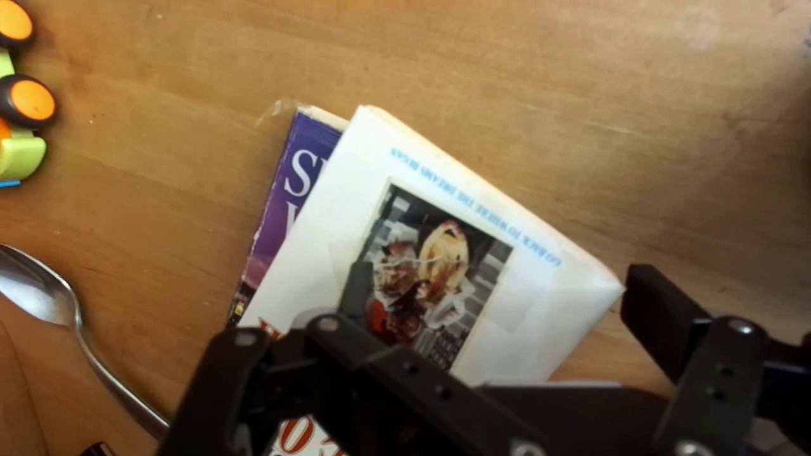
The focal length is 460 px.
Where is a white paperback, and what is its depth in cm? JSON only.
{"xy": [491, 295], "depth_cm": 15.5}
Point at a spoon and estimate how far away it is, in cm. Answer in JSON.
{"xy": [35, 289], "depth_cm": 28.0}
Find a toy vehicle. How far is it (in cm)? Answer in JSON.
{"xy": [26, 97], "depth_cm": 24.9}
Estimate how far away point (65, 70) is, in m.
0.262
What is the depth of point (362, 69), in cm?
20.8
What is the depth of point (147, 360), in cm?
28.1
